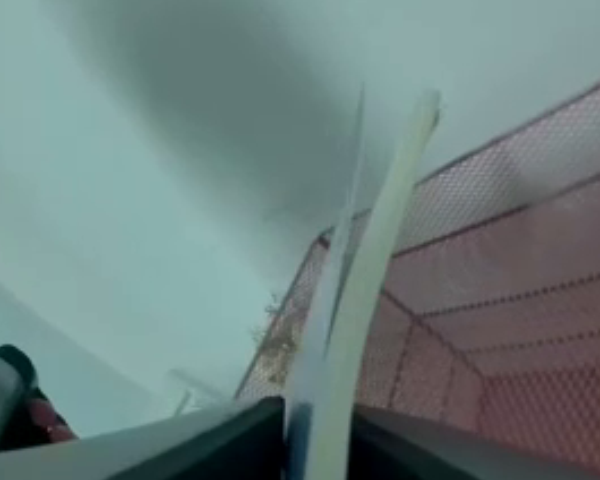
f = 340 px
Question: Camera-to-spot at (62, 141) range, in cm? Round it. Answer in JSON.
Answer: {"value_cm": 45}

Question: Let me know the depth of the spot at (189, 236). Answer in cm. Round it. Answer in JSON.
Answer: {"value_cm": 51}

Question: Find which of the spot at (304, 1) and the spot at (143, 397) lies farther from the camera. Answer in JSON.
Answer: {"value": "spot at (143, 397)"}

Question: How far does the camera sit from the spot at (96, 155), in cm? Round it. Answer in JSON.
Answer: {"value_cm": 44}

